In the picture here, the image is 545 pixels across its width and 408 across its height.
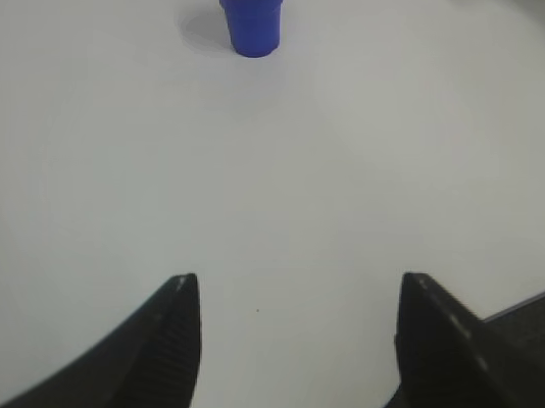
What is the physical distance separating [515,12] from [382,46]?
15.4 cm

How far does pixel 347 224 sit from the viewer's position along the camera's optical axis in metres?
0.398

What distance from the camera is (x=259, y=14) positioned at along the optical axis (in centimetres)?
45.6

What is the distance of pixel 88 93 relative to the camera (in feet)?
1.604

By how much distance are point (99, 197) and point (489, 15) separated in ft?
1.419

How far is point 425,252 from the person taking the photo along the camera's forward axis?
38.2cm

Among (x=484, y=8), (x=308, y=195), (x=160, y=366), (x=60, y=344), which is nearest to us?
(x=160, y=366)

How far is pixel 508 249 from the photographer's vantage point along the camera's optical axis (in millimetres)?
379

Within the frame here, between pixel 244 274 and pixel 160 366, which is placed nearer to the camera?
pixel 160 366

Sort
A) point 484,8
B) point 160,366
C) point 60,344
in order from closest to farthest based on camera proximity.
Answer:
1. point 160,366
2. point 60,344
3. point 484,8

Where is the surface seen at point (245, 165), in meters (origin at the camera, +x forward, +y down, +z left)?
(0.433, -0.033, 0.023)

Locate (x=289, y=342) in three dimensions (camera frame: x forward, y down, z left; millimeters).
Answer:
(352, 95, -12)

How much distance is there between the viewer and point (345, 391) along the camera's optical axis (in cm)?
33.4

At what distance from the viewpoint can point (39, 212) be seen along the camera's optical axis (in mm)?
419

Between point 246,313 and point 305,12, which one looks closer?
point 246,313

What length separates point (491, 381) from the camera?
7.8cm

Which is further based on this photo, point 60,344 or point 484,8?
point 484,8

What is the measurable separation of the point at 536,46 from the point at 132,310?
0.452 meters

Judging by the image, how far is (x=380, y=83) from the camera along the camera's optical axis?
0.477m

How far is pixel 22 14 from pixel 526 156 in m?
0.536

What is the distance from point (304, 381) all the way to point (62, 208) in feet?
0.780

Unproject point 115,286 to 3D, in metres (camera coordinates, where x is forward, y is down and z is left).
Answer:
(0.381, 0.060, 0.116)

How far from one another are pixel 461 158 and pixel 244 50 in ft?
0.771
